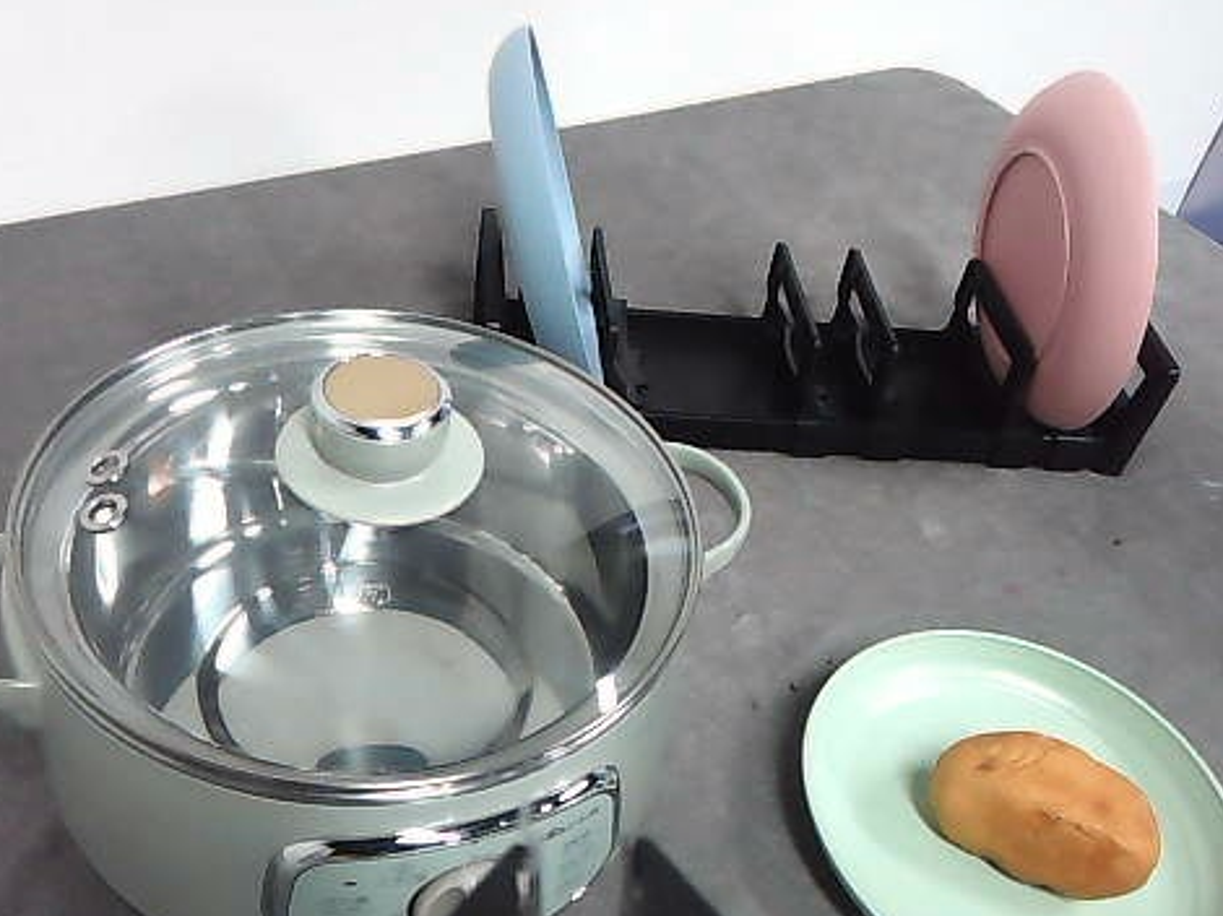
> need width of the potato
Approximately 5.9 centimeters.
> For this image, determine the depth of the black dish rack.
The camera is 73.4 centimeters from the black dish rack.
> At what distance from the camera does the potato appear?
Looks like 49.8 centimeters.
